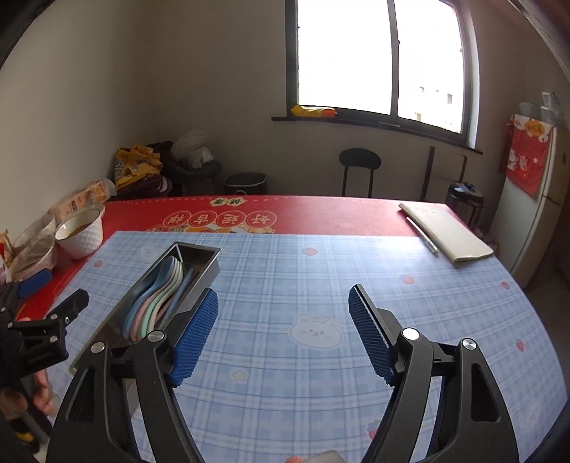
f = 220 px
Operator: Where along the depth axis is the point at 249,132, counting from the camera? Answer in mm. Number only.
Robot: 1165
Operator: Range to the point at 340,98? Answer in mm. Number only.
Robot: 1153
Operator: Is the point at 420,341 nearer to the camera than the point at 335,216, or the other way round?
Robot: point at 420,341
